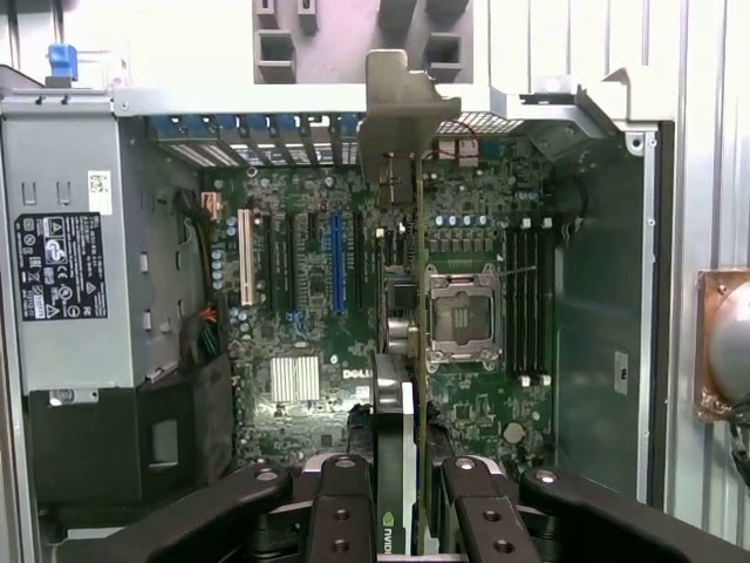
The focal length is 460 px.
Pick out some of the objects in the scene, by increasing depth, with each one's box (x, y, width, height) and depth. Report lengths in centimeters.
- blue plastic part: [48, 43, 31, 38]; 27.1 cm
- blue plastic part: [216, 114, 21, 16]; 29.9 cm
- blue plastic part: [246, 114, 21, 19]; 30.0 cm
- blue plastic part: [149, 116, 26, 19]; 30.2 cm
- blue plastic part: [277, 114, 19, 19]; 30.3 cm
- blue plastic part: [182, 115, 28, 19]; 30.5 cm
- blue plastic part: [340, 114, 20, 23]; 30.6 cm
- blue plastic part: [329, 211, 17, 103]; 42.7 cm
- green motherboard: [203, 140, 350, 326]; 42.9 cm

